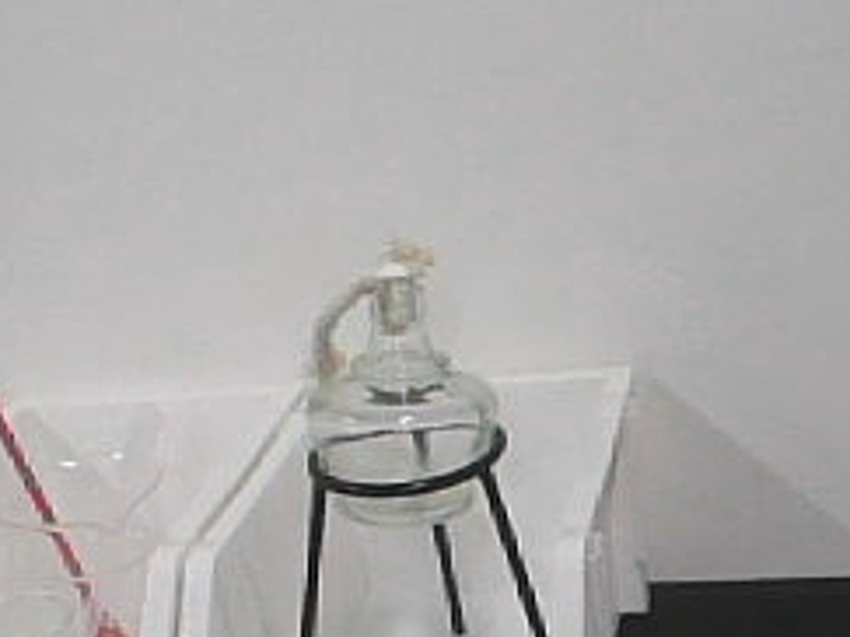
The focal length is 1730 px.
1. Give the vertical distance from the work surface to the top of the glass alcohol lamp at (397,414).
193 mm
